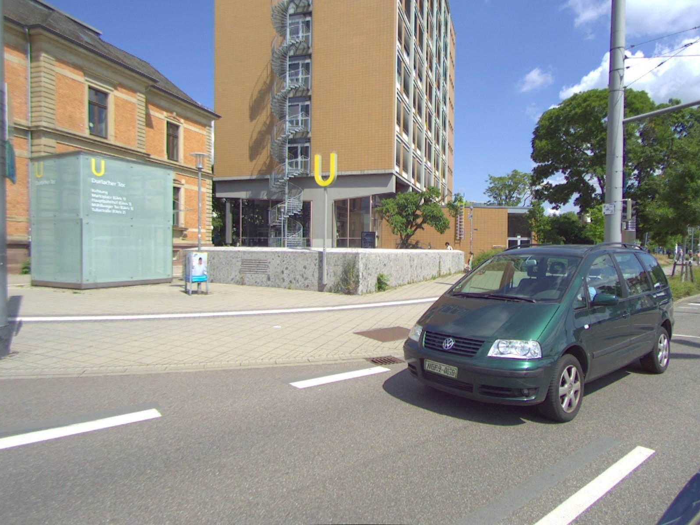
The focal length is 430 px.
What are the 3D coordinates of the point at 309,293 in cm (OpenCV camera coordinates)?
(-125, 95, 1381)

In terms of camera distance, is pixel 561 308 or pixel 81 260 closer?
pixel 561 308

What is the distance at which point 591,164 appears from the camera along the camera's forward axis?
4812 centimetres

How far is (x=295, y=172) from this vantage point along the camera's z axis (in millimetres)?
36731

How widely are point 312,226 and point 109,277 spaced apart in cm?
2528

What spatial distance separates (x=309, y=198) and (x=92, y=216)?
2586 centimetres

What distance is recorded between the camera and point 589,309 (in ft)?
14.5

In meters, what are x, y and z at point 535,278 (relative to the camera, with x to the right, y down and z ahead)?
(2.64, 0.21, 6.09)

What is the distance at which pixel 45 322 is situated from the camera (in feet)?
28.2

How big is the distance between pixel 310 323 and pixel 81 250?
8.90 meters

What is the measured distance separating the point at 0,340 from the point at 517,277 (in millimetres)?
7557

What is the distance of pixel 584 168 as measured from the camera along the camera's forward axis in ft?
172

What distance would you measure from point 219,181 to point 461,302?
4075 cm

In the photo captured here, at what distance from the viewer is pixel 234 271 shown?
16328 millimetres

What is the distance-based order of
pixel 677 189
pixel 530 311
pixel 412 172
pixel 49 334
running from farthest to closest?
pixel 412 172, pixel 677 189, pixel 49 334, pixel 530 311

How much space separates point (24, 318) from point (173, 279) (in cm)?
917

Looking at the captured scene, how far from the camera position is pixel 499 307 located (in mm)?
4434

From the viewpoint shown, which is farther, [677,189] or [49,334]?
[677,189]

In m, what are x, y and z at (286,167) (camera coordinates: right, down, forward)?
(-5.40, -7.83, 37.24)

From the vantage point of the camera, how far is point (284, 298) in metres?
12.5

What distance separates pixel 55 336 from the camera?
7.53 meters

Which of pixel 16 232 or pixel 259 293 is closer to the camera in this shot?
pixel 259 293

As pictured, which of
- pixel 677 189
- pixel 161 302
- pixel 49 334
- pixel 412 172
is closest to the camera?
pixel 49 334
